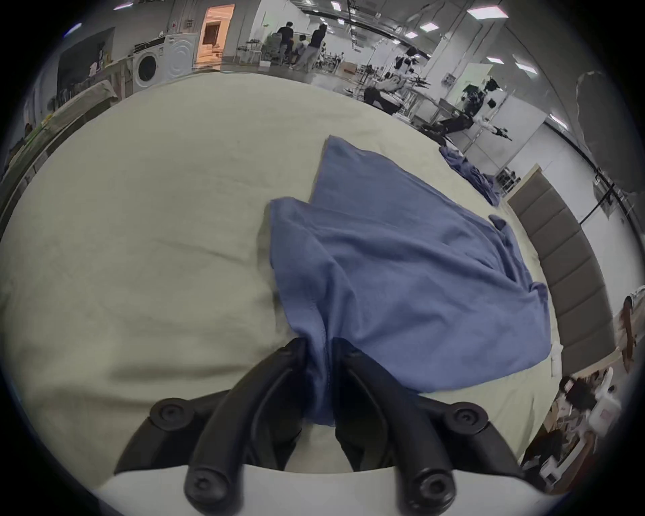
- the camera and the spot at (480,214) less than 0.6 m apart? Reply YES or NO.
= YES
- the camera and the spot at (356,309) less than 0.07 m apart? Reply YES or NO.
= NO
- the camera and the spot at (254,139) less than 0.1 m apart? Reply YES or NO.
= NO
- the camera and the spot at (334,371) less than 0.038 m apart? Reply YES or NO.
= NO
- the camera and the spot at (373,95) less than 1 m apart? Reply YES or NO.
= NO
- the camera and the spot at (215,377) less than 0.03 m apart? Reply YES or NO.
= NO
